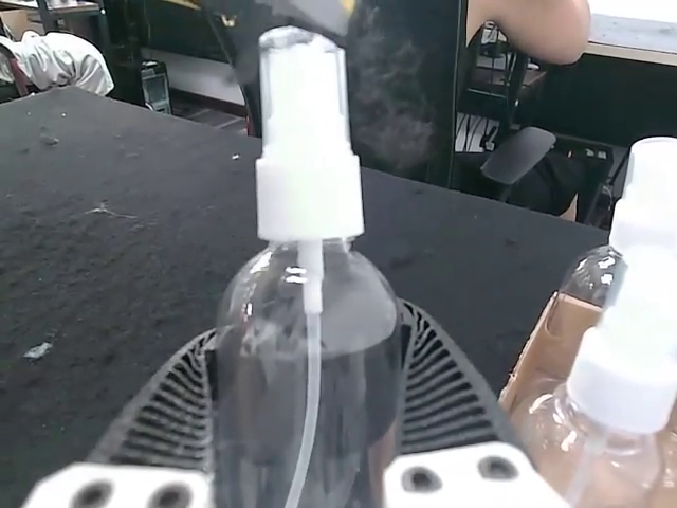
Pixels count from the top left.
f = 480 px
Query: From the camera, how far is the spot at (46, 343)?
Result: 27.5 cm.
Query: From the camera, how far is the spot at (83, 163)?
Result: 48.4 cm.
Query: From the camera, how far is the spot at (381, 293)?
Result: 11.1 cm.
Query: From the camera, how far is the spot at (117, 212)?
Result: 40.3 cm.
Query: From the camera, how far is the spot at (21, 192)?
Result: 42.8 cm.
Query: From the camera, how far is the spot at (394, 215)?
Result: 41.1 cm.
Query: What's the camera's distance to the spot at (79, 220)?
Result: 38.9 cm.
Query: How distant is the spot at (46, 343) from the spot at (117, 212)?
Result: 15.3 cm.
